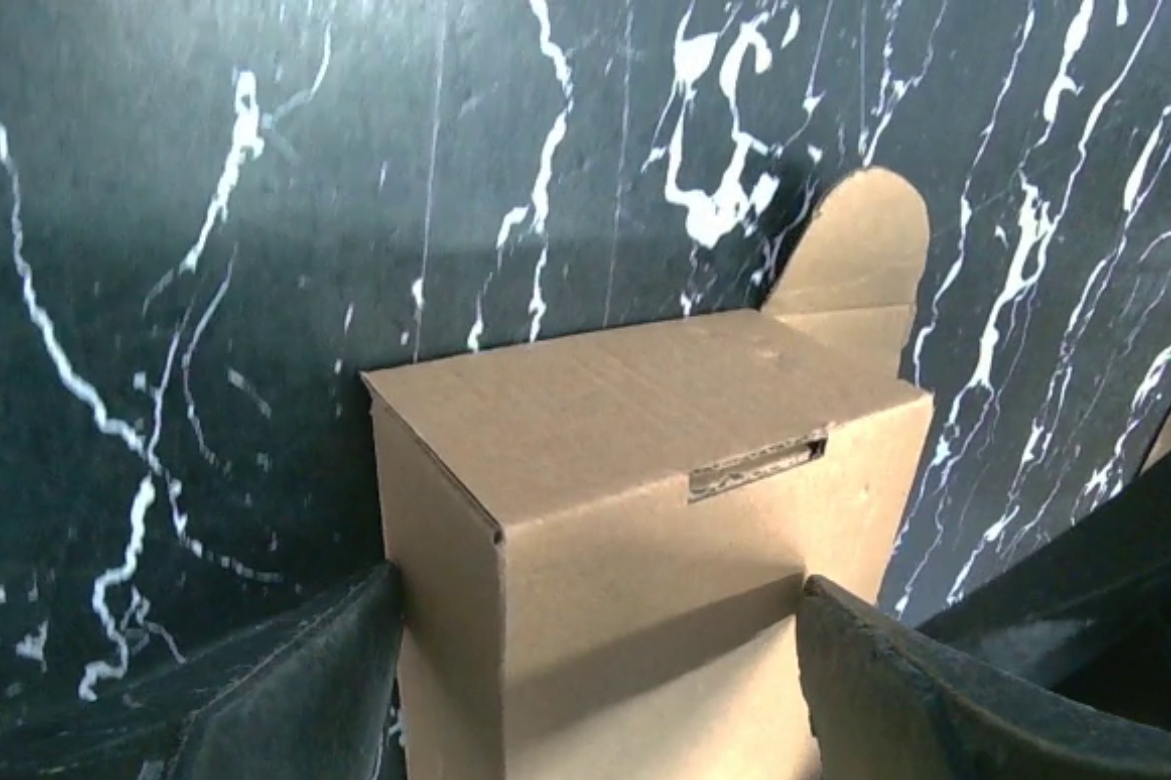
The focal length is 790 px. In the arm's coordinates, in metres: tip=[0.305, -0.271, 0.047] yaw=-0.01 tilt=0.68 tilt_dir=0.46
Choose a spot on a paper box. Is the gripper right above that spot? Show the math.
Paper box: at (637, 523)
Going straight down, the gripper lands at: (594, 589)
Gap right in the picture: about -0.007 m (measured in the arm's xy plane; from this camera angle, the point appears right of the landing spot)
Gap up in the picture: about 0.031 m
Picture right, in the arm's axes = (cos(yaw), sin(yaw)) = (cos(-0.01), sin(-0.01)) = (1.000, -0.010)
Picture up, in the arm's axes = (-sin(yaw), cos(yaw)) = (0.010, 1.000)
Move = gap right * picture right + gap up * picture up = -0.007 * (1.000, -0.010) + 0.031 * (0.010, 1.000) = (-0.007, 0.031) m
New position = tip + move = (0.305, -0.271) + (-0.007, 0.031) = (0.298, -0.240) m
Distance to move = sqrt((-0.007)^2 + 0.031^2) = 0.032 m
Lined up (within 0.02 m)? 0.032 >= 0.02, so no
